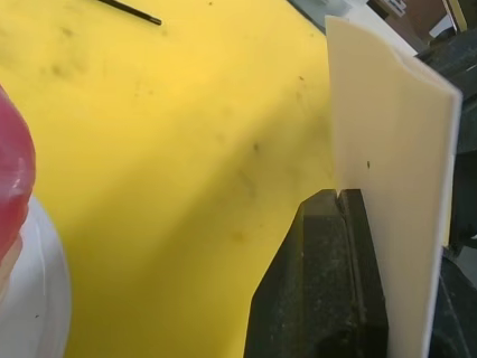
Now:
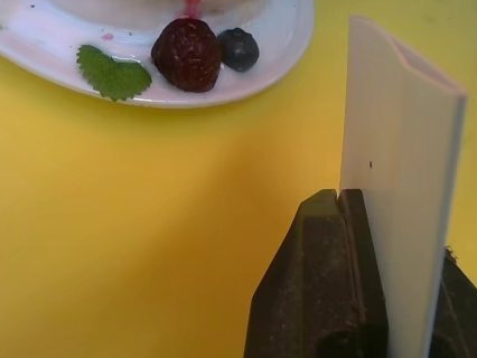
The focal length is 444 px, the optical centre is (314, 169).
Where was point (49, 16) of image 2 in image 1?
out of view
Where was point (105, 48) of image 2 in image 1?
out of view
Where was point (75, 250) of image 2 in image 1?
out of view
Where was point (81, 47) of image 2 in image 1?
out of view
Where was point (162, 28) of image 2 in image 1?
out of view
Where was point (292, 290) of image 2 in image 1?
on the gripper
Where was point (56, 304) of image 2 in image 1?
out of view
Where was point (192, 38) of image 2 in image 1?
out of view
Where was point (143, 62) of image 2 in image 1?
out of view
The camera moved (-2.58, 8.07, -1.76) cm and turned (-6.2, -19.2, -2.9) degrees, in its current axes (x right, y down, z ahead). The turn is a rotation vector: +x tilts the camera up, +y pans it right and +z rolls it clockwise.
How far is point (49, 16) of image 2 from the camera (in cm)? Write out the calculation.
Same point in image 1: out of view, so can't triangulate
Estimated depth ≈ 11.4 cm
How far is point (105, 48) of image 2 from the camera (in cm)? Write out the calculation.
Same point in image 1: out of view, so can't triangulate
Estimated depth ≈ 11.9 cm
